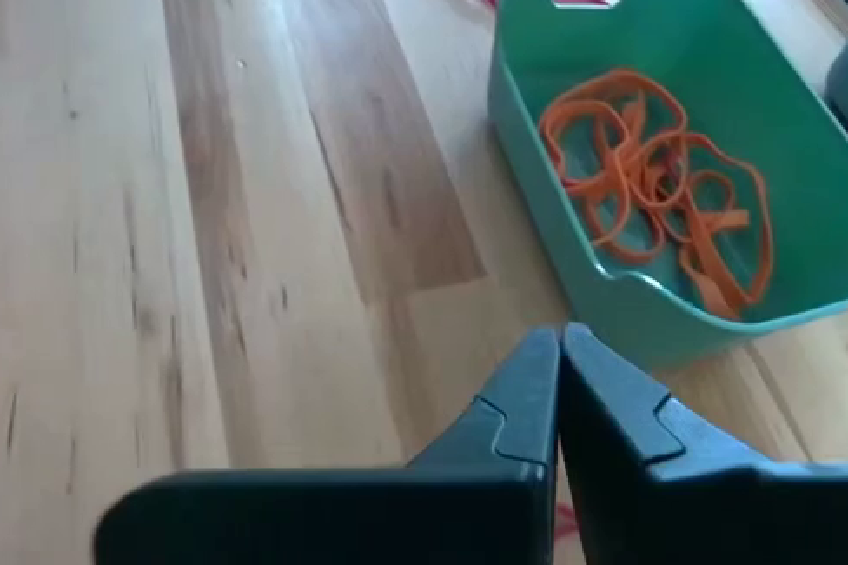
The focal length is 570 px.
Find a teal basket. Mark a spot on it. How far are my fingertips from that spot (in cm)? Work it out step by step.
Where the fingertips would meet: pixel (564, 348), depth ~ 10.9 cm
Teal basket: pixel (682, 33), depth ~ 24.1 cm
Forward = object depth - fingertip depth = 24.1 - 10.9 = 13.2 cm
Right of the fingertips ~ 6.4 cm
Down from the fingertips ~ -11.2 cm
Distance = sqrt(forward**2 + right**2 + down**2) = sqrt(13.2**2 + 6.4**2 + (-11.2)**2) = 18.5 cm
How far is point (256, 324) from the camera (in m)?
0.166
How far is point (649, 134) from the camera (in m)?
0.239
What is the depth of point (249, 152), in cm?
19.5
